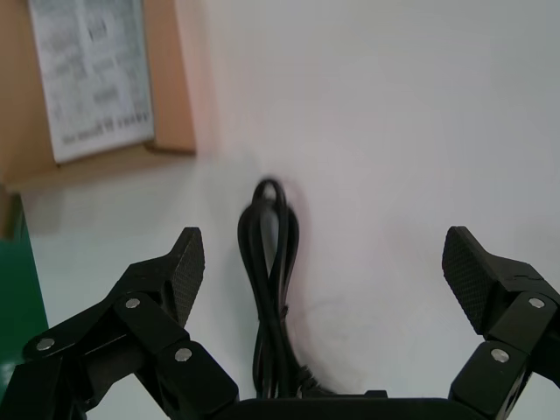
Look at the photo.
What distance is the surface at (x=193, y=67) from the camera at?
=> 32.3 centimeters
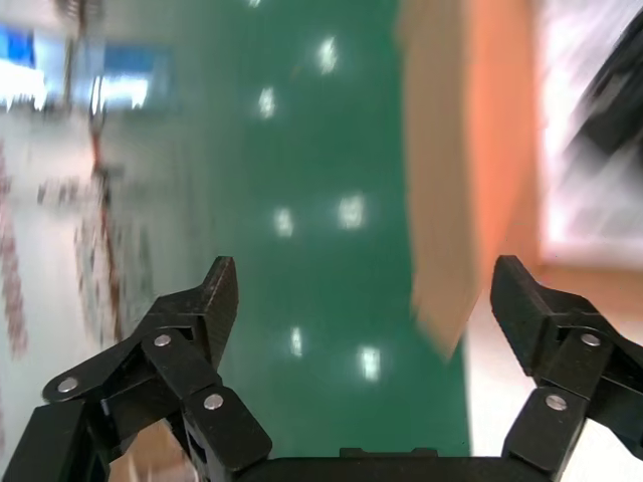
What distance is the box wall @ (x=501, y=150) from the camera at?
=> 25.1 centimeters
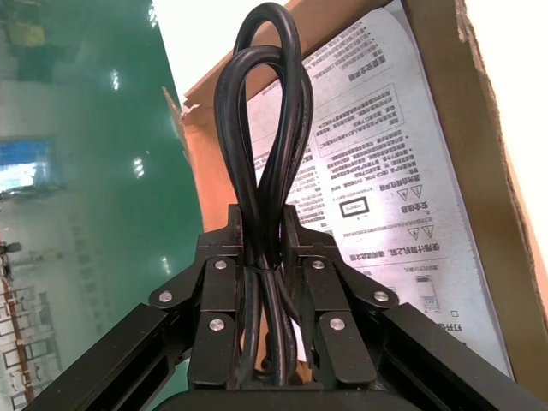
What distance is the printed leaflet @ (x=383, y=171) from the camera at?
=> 21.7 centimeters
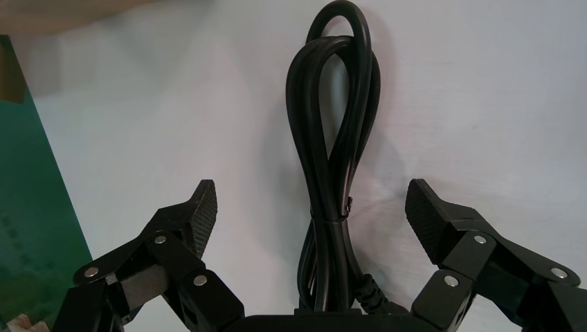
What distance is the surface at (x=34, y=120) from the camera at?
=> 28.9 centimeters
